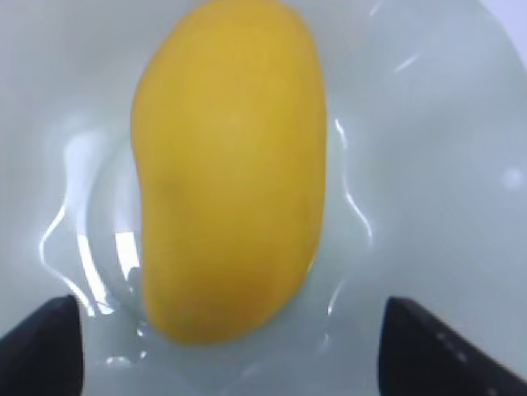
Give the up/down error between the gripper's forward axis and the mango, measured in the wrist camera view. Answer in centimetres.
2.7 up
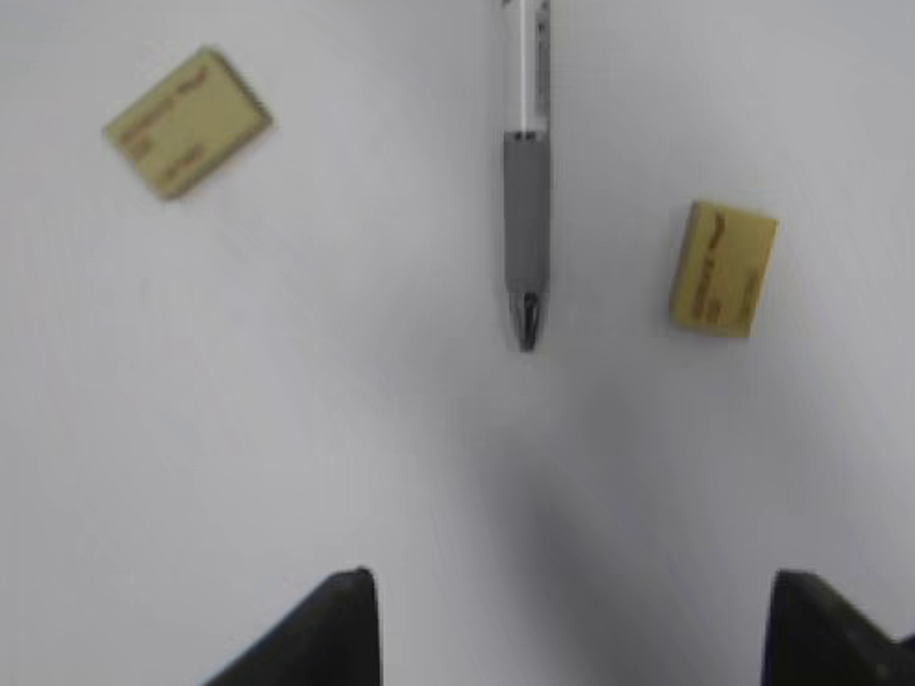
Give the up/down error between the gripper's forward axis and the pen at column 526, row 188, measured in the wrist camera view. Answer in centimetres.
4.1 up
